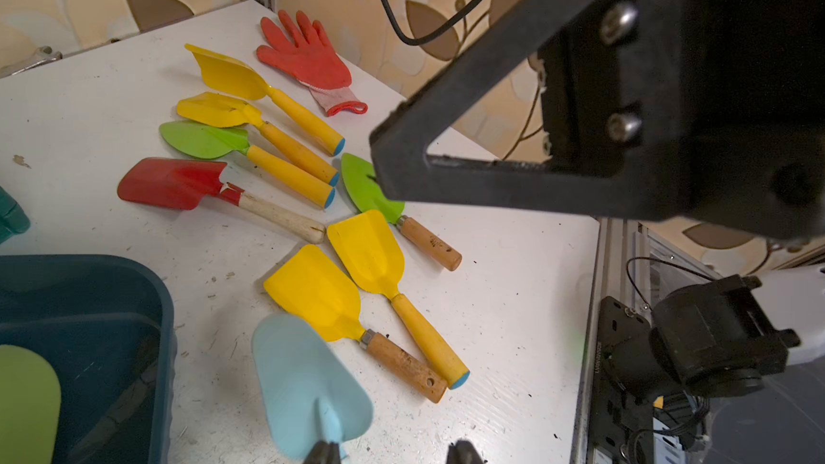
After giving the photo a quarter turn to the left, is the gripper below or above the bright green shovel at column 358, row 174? above
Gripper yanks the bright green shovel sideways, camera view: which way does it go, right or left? right
